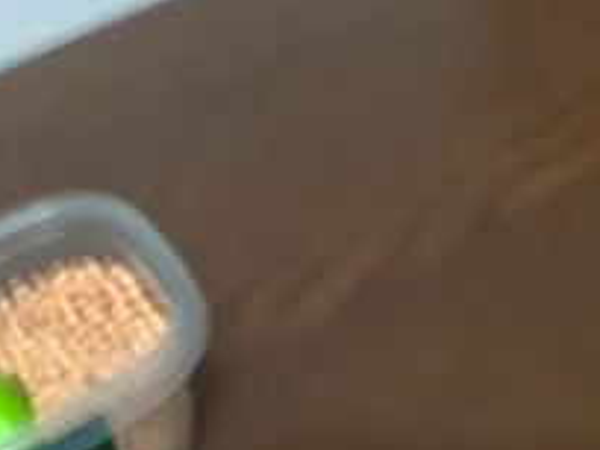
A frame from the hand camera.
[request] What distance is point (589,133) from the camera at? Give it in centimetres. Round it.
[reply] 47 centimetres
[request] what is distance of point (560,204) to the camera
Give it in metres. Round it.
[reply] 0.44 metres
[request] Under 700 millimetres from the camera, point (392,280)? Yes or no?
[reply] yes
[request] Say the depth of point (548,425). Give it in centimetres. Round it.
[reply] 35 centimetres
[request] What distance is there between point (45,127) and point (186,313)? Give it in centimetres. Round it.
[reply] 30 centimetres
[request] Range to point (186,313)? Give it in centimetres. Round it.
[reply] 31 centimetres
